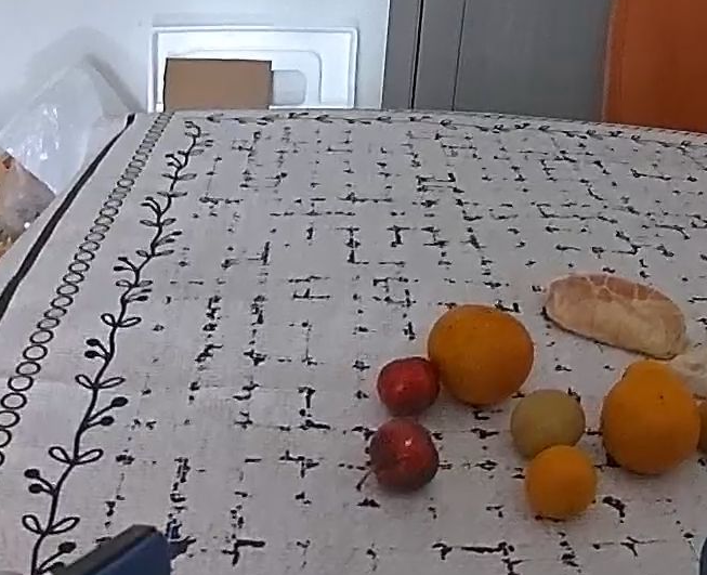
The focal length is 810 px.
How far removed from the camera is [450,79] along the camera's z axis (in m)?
1.81

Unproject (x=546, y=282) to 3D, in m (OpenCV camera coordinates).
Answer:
(0.095, -0.003, 0.393)

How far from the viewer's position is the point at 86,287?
0.38 meters

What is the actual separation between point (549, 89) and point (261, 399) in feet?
5.49

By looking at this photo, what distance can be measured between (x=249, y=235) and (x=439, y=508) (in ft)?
0.70

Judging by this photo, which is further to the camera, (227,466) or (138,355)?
(138,355)

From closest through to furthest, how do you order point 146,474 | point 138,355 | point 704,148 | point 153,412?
point 146,474 < point 153,412 < point 138,355 < point 704,148

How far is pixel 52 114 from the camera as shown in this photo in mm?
1605

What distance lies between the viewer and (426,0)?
1.71 meters

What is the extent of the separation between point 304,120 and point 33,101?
1249mm

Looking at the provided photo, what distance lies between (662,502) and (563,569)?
0.174 feet

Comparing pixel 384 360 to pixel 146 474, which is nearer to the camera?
pixel 146 474

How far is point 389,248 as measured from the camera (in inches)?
16.38

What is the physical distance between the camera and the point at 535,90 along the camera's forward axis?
182.3cm

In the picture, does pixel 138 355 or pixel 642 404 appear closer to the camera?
pixel 642 404

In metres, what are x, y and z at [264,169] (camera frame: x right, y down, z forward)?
(-0.058, -0.076, 0.513)

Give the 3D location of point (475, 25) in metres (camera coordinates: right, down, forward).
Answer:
(0.266, -0.596, 1.746)

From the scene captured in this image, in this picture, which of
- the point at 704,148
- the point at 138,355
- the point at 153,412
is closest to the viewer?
the point at 153,412

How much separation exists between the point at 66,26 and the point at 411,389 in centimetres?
170.3

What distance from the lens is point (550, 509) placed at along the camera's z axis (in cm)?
25.7

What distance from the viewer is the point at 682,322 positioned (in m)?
0.35

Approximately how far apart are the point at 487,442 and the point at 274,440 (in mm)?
79

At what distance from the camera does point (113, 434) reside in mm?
292
